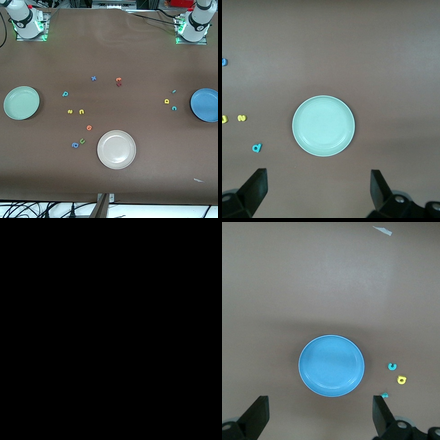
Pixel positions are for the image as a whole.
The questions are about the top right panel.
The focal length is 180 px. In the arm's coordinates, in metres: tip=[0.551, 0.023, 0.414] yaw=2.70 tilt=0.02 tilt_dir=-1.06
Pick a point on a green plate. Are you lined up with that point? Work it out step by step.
Green plate: at (323, 126)
Going straight down, the gripper lands at: (329, 115)
Error right in the image ≈ -0.023 m
Error up in the image ≈ -0.036 m
Image right, in the arm's axes = (cos(yaw), sin(yaw)) = (cos(2.70), sin(2.70)) = (-0.904, 0.427)
Image up, in the arm's axes = (-sin(yaw), cos(yaw)) = (-0.427, -0.904)
Move = error right * image right + error up * image up = -0.023 * (-0.904, 0.427) + (-0.036) * (-0.427, -0.904) = (0.036, 0.023) m
Goal = tip + move = (0.551, 0.023) + (0.036, 0.023) = (0.587, 0.046) m
Distance to move = sqrt(0.036^2 + 0.023^2) = 0.043 m
Lined up (within 0.02 m)? 0.043 >= 0.02, so no
